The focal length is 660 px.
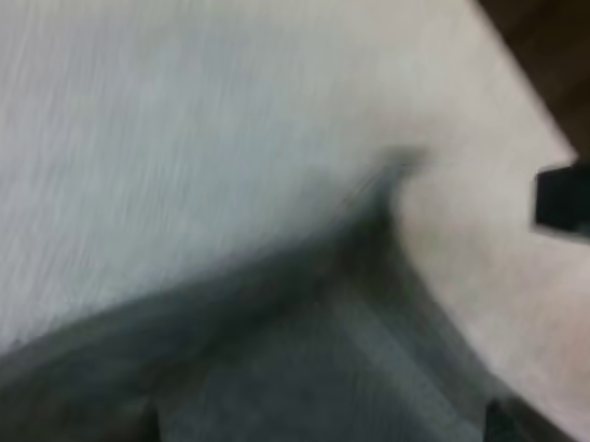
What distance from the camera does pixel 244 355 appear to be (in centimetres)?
23.9

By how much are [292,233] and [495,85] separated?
0.893ft

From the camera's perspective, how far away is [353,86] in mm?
368

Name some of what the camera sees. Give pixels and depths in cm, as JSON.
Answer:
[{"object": "towel", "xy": [311, 323], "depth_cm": 26.6}]

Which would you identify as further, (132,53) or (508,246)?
(508,246)

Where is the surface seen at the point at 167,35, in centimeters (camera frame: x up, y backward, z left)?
(8.2, -29.2, 5.6)

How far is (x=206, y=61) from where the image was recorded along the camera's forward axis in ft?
0.983

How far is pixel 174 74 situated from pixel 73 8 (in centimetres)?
4.7

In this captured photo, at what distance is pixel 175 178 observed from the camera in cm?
25.7

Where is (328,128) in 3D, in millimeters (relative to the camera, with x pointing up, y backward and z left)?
(47, -336, -17)

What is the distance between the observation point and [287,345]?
25.3cm

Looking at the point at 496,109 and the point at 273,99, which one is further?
the point at 496,109

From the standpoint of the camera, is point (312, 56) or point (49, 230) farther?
point (312, 56)

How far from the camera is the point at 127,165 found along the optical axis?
24.5cm

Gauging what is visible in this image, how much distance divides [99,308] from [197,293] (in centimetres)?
3.9

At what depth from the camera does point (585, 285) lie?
428mm

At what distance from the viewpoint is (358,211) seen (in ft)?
1.052

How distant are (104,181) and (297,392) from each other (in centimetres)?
10.5
